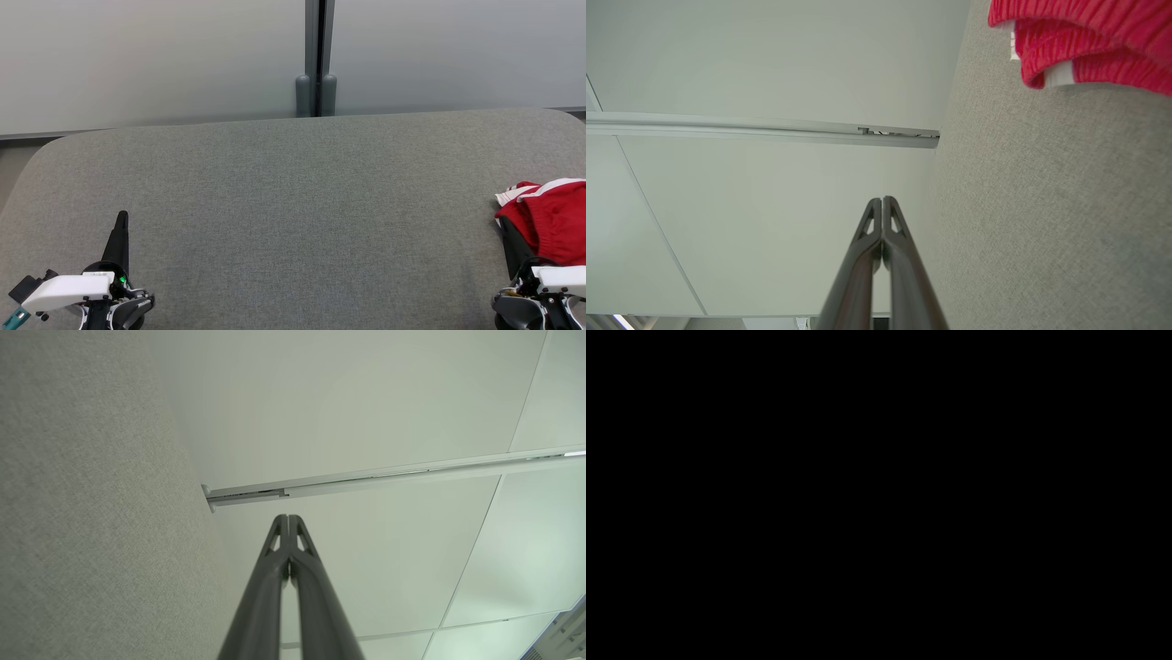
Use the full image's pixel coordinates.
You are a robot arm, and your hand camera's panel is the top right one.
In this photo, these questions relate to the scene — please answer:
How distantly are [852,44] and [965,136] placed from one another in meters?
0.383

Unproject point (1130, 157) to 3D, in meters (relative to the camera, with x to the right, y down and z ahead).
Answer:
(0.125, -0.013, 0.106)

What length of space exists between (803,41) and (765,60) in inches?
3.98

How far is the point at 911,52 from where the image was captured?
53.2cm

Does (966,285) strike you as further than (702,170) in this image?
No

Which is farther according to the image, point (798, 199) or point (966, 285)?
point (798, 199)

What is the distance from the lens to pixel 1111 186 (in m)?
0.114

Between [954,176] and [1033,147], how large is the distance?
0.139 metres

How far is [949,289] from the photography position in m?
0.289

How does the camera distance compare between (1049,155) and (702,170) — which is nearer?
(1049,155)

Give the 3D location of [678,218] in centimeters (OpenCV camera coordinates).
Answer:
(-62.1, 10.8, 68.2)

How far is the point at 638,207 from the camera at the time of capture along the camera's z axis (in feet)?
2.179

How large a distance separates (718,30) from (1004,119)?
60.1cm

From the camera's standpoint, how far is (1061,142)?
0.144m

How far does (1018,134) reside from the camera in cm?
18.2

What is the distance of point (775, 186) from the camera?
2.165 ft

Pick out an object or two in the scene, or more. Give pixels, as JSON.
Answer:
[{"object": "cloth", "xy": [1080, 41]}]

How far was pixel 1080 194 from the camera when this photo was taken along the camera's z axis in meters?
0.130
